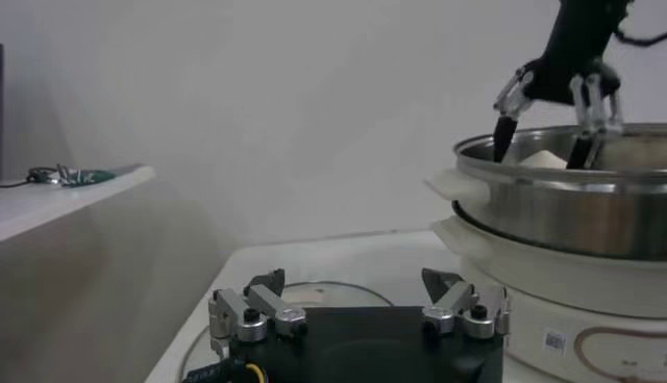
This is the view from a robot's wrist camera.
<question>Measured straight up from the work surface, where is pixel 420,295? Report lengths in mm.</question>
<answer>roughly 0 mm</answer>
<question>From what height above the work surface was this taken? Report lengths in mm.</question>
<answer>roughly 302 mm</answer>
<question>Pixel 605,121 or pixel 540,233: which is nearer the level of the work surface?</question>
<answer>pixel 540,233</answer>
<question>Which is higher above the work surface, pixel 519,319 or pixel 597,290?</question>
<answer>pixel 597,290</answer>
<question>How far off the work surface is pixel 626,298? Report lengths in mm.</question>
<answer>roughly 116 mm</answer>
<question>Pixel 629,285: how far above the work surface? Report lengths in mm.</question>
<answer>roughly 129 mm</answer>
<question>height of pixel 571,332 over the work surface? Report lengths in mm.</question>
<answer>roughly 73 mm</answer>
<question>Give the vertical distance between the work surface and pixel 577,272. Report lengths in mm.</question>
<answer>roughly 134 mm</answer>
